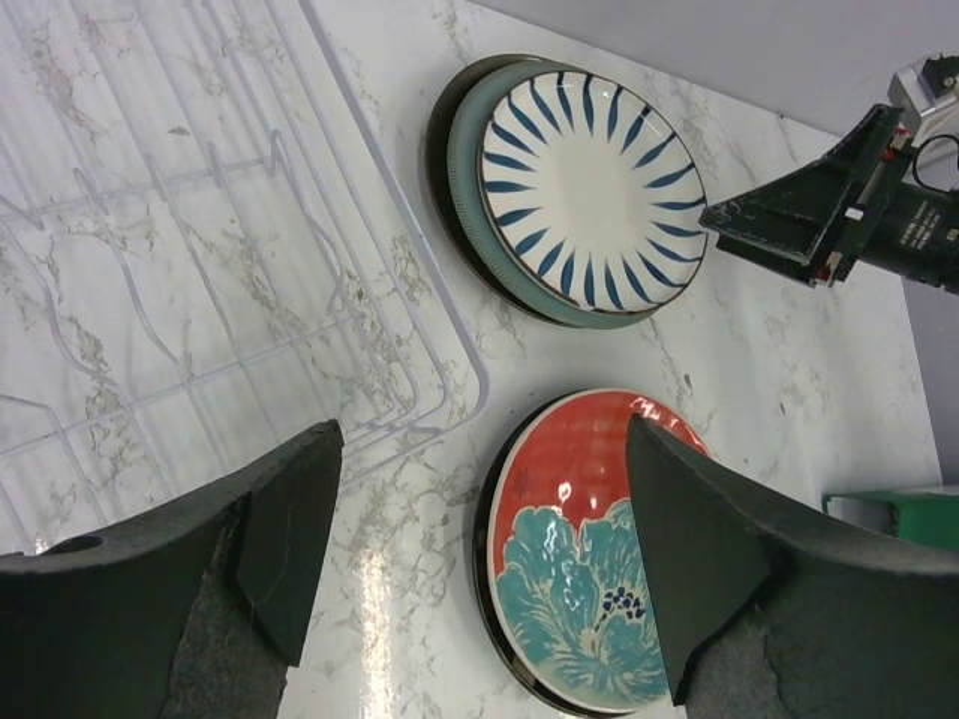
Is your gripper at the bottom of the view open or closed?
Open

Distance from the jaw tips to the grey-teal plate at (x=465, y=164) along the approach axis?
~28.6cm.

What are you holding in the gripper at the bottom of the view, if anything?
Nothing

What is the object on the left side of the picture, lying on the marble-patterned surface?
It is a white wire rack.

